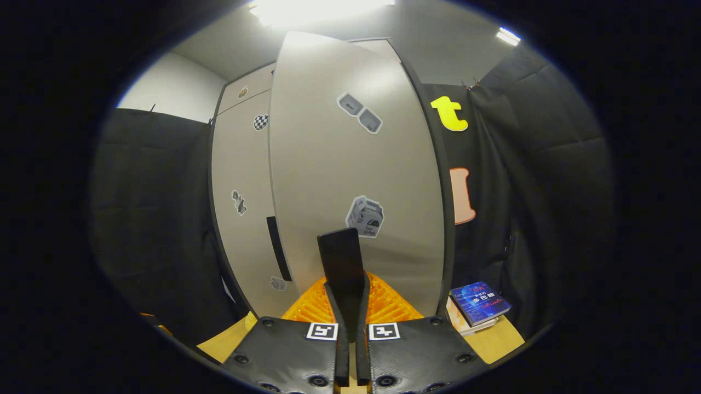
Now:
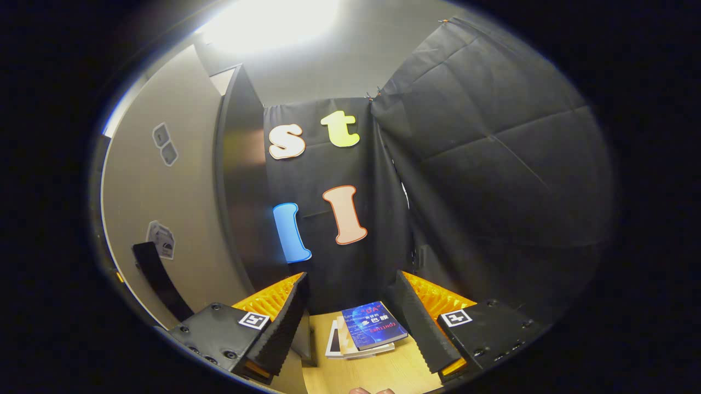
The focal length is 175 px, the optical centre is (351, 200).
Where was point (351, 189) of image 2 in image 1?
[466, 172]
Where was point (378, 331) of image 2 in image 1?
[489, 307]
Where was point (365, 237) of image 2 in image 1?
[474, 218]
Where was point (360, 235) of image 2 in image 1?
[470, 216]
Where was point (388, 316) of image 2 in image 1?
[494, 294]
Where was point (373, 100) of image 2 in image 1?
[471, 90]
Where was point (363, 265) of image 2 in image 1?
[466, 247]
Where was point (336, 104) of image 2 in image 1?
[440, 90]
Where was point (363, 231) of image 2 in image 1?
[473, 212]
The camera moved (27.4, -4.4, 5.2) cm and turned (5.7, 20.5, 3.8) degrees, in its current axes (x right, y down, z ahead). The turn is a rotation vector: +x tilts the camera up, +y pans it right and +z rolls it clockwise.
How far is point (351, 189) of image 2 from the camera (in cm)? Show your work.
Same point in image 1: (466, 172)
Lens distortion: too large to triangulate
Depth by eye ≈ 88.9 cm
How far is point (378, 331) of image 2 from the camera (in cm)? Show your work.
Same point in image 1: (489, 307)
Lens distortion: too large to triangulate
Depth by eye ≈ 42.1 cm
